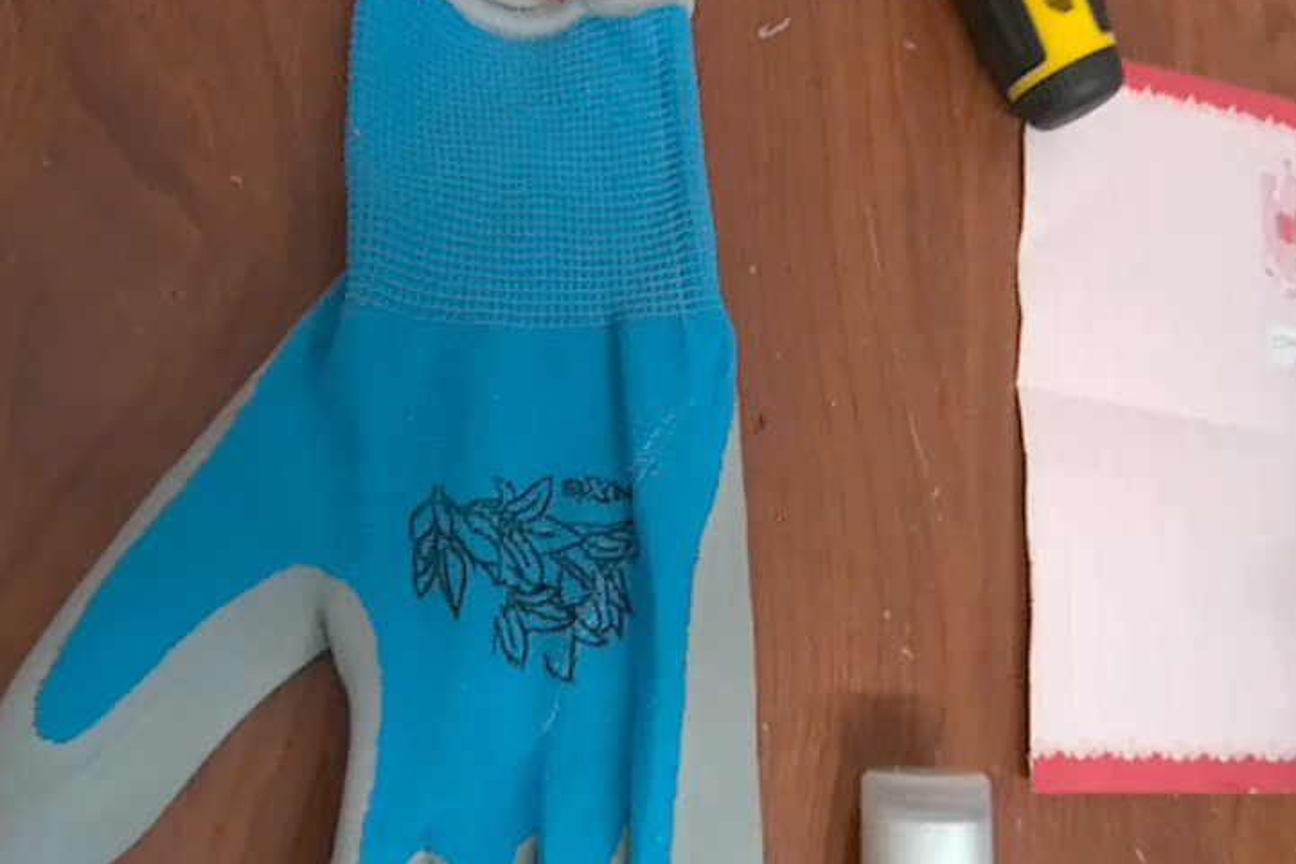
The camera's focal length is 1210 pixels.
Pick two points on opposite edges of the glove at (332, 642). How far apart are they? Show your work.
Actual size ≈ 11.4 cm
Edge pixels: (69, 600), (754, 710)
Apparent size = √((754 - 69)² + (710 - 600)²) = 694 px
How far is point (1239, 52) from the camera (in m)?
0.333
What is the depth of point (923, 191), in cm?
28.3
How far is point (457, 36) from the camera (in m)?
0.232
